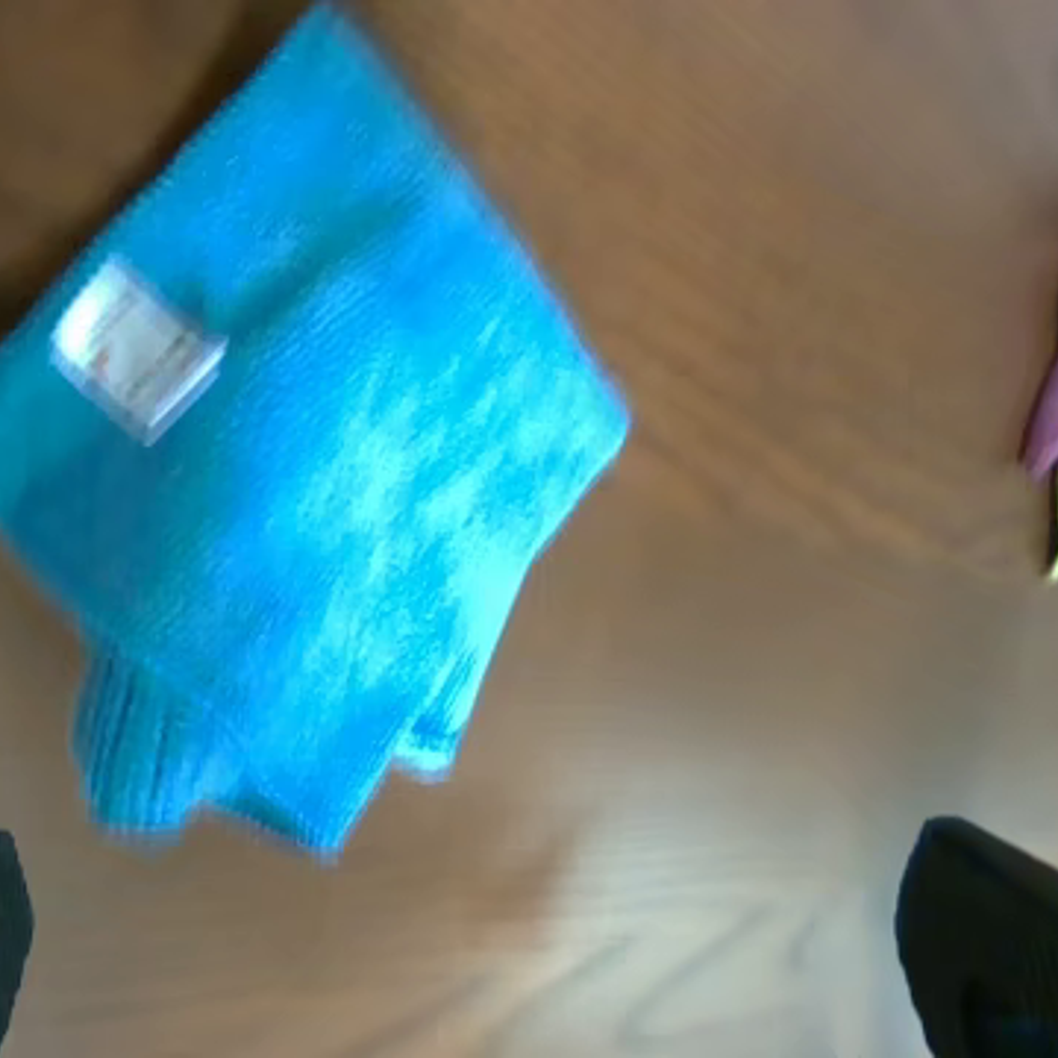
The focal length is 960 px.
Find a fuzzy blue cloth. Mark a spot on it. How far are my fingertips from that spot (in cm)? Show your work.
Where the fingertips would meet: pixel (436, 868), depth ≈ 9.5 cm
Fuzzy blue cloth: pixel (283, 556), depth ≈ 19.0 cm
Forward = object depth - fingertip depth = 19.0 - 9.5 = 9.5 cm
Right of the fingertips ≈ -3.1 cm
Down from the fingertips ≈ -2.9 cm
Total distance = √(forward² + right² + down²) = √(9.5² + (-3.1)² + (-2.9)²) = 10.4 cm
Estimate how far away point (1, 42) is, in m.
0.182
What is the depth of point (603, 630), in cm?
33.8
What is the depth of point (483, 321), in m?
0.221
